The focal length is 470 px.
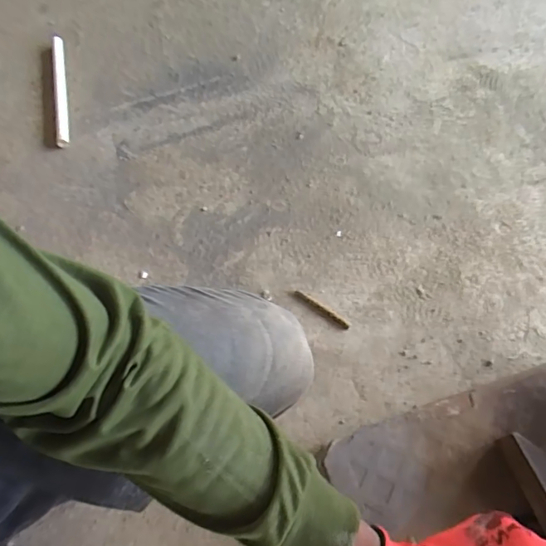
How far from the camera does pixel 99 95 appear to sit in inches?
41.38

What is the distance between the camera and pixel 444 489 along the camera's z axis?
1.837 feet

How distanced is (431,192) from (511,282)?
223 mm

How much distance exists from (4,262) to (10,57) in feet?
3.546

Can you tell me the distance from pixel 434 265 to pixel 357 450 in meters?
0.361

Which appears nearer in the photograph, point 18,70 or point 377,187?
point 377,187

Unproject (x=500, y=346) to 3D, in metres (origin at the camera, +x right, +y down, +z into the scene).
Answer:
(0.360, 0.116, 0.725)

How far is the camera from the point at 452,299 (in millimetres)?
769

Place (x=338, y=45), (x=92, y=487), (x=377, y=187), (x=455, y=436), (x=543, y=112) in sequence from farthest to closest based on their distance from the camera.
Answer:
(x=338, y=45)
(x=543, y=112)
(x=377, y=187)
(x=455, y=436)
(x=92, y=487)

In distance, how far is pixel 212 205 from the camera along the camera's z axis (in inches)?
34.96

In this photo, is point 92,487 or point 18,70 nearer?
point 92,487

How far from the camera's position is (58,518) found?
63.8 cm

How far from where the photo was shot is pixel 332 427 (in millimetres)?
678

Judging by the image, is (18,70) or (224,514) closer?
(224,514)

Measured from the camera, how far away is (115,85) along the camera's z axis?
106.1 cm

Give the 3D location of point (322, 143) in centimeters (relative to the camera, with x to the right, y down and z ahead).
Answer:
(9.9, -25.8, 94.5)

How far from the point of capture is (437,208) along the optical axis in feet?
2.805

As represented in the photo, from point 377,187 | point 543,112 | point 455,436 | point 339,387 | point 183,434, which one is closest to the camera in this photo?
point 183,434

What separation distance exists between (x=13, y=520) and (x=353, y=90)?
93.7 centimetres

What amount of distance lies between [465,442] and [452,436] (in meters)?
0.018

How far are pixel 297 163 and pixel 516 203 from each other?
0.415 metres

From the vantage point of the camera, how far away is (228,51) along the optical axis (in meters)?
1.110

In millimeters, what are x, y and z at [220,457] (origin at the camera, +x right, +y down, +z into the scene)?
(-35, 122, 310)
